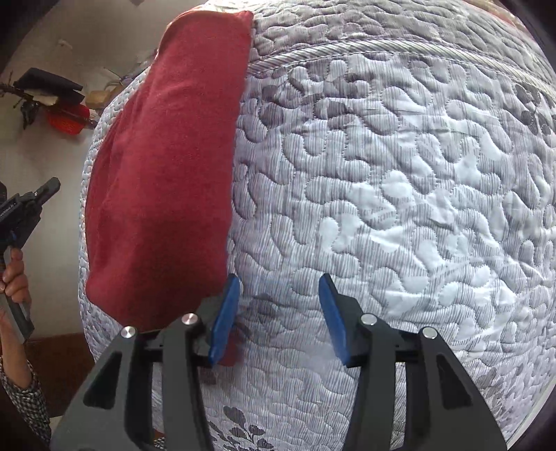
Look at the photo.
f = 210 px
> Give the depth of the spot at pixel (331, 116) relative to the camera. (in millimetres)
269 millimetres.
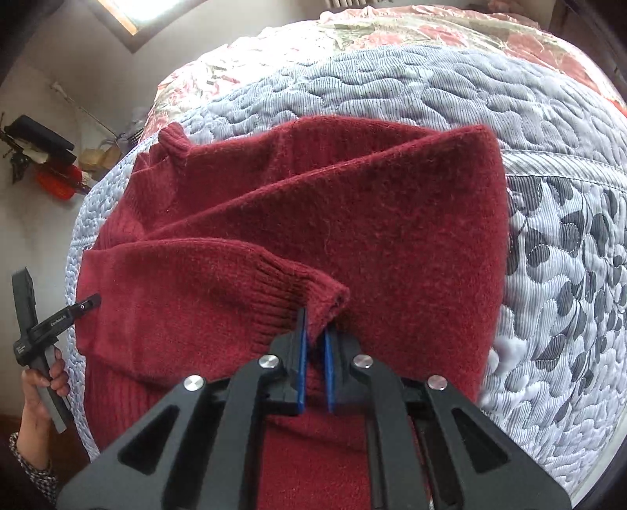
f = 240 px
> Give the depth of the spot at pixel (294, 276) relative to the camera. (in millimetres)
126 millimetres.
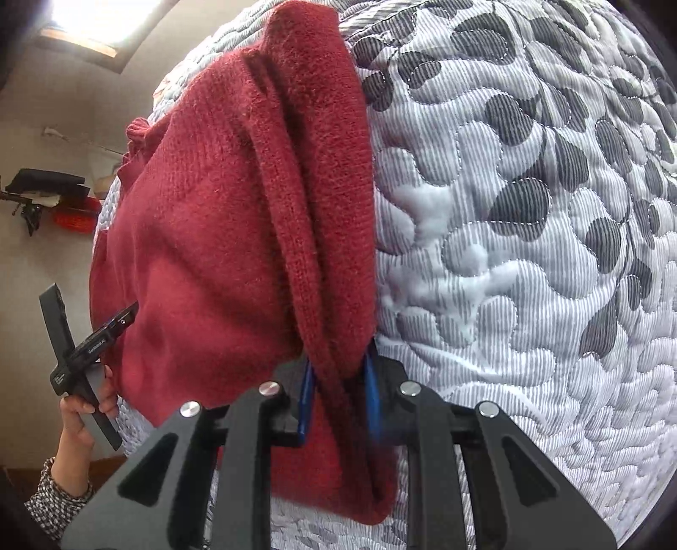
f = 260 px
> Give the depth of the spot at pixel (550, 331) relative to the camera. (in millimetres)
72 millimetres.
